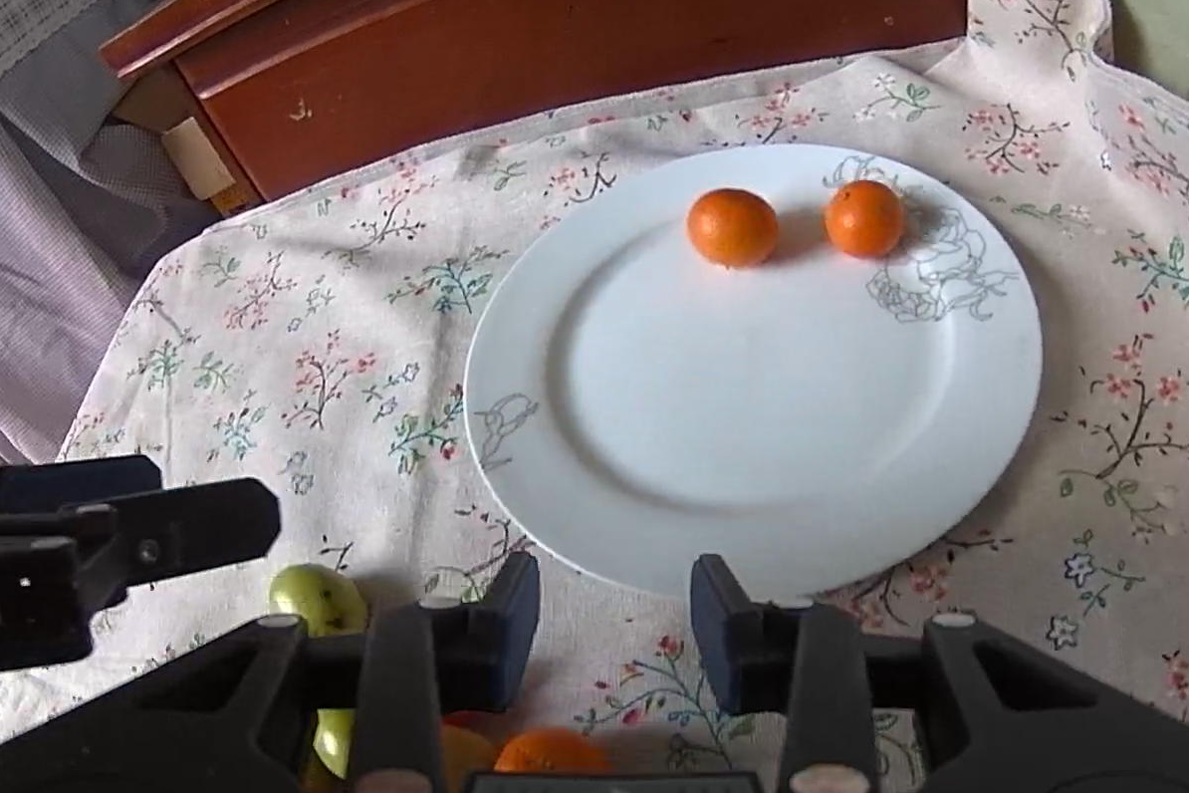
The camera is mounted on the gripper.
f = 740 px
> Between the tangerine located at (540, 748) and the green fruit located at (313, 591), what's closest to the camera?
the tangerine
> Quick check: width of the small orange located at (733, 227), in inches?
1.4 inches
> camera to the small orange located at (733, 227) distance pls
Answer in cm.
26.5 centimetres
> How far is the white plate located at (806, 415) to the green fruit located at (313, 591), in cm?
17.2 centimetres
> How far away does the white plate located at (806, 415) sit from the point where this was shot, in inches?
9.2 inches
